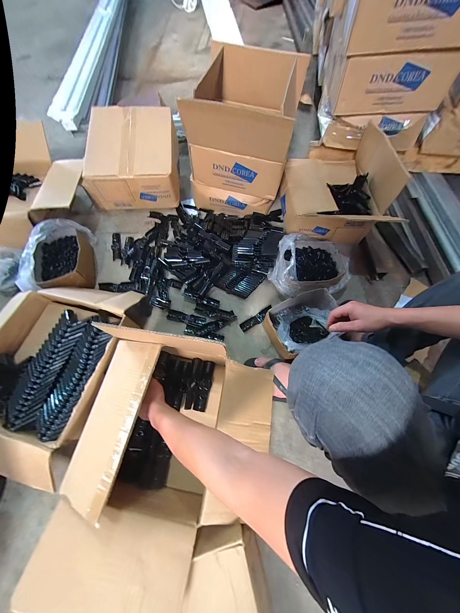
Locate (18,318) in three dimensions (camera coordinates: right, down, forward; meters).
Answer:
(-0.579, 0.032, 0.569)

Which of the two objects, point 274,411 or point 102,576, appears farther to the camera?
point 274,411

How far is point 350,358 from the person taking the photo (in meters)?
0.194

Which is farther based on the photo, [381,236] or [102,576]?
[381,236]

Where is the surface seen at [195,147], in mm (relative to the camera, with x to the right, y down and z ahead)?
(-111, -506, 662)

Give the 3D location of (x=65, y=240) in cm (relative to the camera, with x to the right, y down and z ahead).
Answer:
(-59.4, -23.7, 75.0)

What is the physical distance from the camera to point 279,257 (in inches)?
26.79

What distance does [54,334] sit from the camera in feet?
1.843

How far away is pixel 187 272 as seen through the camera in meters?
0.737

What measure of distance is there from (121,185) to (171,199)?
0.163 metres

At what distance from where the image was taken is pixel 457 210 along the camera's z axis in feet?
2.635

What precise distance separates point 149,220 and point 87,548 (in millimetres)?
941

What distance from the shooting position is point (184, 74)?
1499mm

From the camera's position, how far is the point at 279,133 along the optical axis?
0.550 meters

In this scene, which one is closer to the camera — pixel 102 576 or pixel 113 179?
pixel 102 576

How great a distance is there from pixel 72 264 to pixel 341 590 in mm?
909

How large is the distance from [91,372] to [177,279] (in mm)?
382

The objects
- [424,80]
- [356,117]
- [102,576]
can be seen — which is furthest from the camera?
[356,117]

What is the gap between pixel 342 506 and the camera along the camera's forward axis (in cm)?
17.8

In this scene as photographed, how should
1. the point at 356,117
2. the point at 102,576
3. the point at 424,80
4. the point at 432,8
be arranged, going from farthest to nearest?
the point at 356,117
the point at 424,80
the point at 432,8
the point at 102,576

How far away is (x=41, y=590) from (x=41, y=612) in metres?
0.023

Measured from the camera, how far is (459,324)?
375mm

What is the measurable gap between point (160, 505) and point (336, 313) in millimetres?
566
